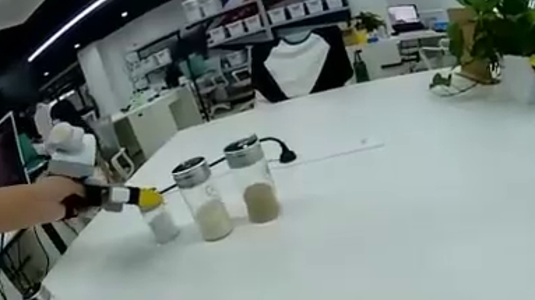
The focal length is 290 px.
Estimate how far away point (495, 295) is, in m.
0.21
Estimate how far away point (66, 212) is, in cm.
33.3
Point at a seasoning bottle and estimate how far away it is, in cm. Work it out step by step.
Pixel: (245, 156)
Edge pixels: (239, 185), (270, 174)
Apparent size = √((270 − 239)² + (185 − 174)²) = 33 px
Physical size ≈ 4.9 cm
Distance = focal length × physical size ÷ apparent size = 290 × 4.9 ÷ 33 = 43.1 cm
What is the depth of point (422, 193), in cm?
39.2
